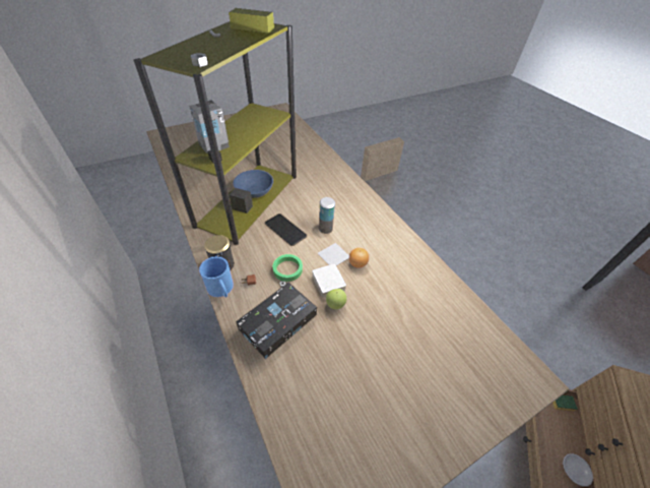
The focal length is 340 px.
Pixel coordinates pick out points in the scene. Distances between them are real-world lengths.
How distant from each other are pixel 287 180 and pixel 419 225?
1.46 m

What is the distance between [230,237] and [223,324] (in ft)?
1.11

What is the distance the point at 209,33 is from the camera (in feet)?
3.14

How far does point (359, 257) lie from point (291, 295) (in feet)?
0.82

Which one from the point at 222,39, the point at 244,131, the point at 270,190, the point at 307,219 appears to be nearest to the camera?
the point at 222,39

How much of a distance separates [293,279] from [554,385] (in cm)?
77.2

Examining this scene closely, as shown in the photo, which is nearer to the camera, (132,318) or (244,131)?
(244,131)

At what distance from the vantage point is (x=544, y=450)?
4.922ft

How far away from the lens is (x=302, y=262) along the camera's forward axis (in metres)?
1.10

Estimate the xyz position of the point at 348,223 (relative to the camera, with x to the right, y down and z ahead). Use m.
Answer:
(0.090, -0.078, 1.271)

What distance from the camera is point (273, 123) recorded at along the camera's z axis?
1.18 meters

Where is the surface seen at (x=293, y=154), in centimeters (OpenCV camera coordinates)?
(-12.7, -35.8, 134.9)

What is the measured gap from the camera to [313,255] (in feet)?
3.79

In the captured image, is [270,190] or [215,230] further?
[270,190]

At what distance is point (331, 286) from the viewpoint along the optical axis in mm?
1040

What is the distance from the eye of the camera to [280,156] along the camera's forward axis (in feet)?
5.09

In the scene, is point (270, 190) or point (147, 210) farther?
point (147, 210)

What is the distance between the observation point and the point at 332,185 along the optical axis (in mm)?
1419

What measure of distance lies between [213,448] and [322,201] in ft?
4.09

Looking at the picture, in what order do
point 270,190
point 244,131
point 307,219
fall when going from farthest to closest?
point 270,190 > point 307,219 > point 244,131

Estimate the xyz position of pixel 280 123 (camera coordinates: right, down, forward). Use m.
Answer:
(-0.155, -0.421, 1.185)

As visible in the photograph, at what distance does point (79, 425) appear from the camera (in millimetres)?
774

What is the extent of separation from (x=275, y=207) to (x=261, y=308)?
480 mm
